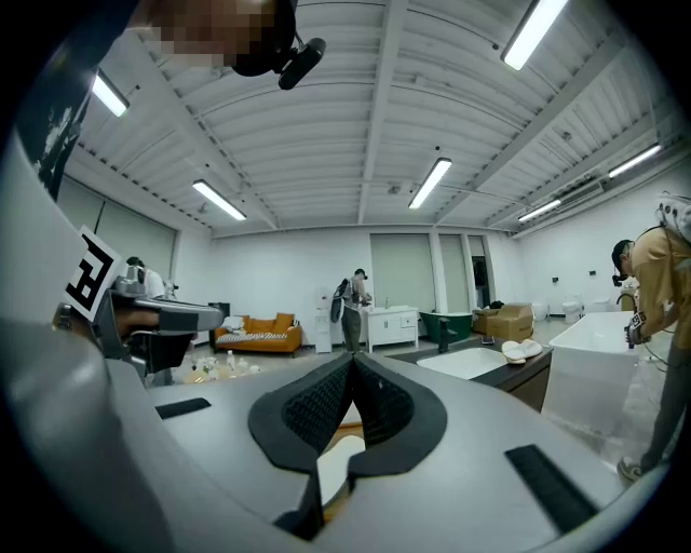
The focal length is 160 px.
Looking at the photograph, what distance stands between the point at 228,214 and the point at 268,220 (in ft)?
3.23

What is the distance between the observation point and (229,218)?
300.2 cm

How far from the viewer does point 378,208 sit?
10.567 ft

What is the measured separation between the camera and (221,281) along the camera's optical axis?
128.39 inches

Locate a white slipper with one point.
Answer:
(336,461)

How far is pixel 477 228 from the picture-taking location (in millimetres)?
3753

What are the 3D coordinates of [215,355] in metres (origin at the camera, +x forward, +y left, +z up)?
(2.321, 2.584, -1.489)

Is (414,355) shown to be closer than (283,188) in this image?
Yes

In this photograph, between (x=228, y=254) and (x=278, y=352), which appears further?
(x=228, y=254)

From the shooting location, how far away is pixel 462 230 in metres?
3.75

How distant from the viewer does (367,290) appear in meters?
3.44

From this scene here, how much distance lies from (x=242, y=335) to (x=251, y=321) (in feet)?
1.40

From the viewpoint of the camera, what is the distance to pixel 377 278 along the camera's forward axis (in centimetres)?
355.6

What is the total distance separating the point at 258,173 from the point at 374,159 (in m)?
1.61

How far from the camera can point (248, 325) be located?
3018 millimetres

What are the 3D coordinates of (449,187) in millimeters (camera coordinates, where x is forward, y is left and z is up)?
(2247, -1544, 1437)

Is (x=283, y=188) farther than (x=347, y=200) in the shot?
No

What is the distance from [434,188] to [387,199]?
2.872 ft
